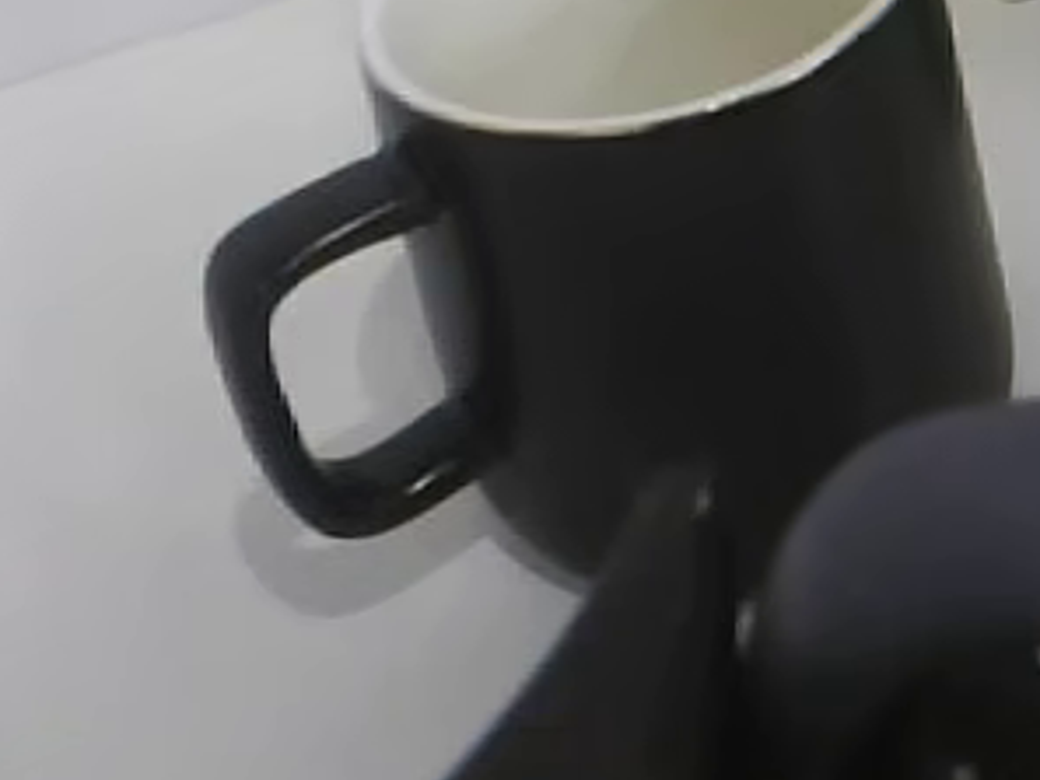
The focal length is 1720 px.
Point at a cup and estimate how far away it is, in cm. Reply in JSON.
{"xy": [670, 166], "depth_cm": 21.1}
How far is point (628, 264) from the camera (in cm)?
21.8
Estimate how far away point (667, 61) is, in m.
0.284
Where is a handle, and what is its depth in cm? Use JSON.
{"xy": [351, 498], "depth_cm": 24.2}
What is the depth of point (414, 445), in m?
0.251
